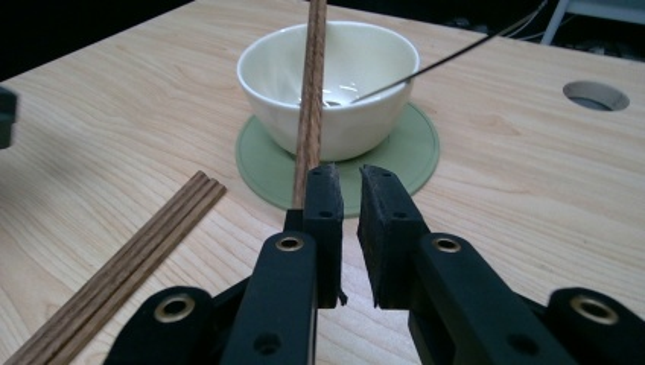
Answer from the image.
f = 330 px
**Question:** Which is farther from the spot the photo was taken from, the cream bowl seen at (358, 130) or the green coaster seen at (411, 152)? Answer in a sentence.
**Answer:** Between the cream bowl seen at (358, 130) and the green coaster seen at (411, 152), the object deeper in the scene is the green coaster.

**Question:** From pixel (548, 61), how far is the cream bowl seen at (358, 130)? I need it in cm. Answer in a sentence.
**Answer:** Measured in 3D, the distance from pixel (548, 61) to the cream bowl seen at (358, 130) is 27.1 cm.

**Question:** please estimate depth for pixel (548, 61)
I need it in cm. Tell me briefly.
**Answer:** The scene depth at pixel (548, 61) is 33.9 cm.

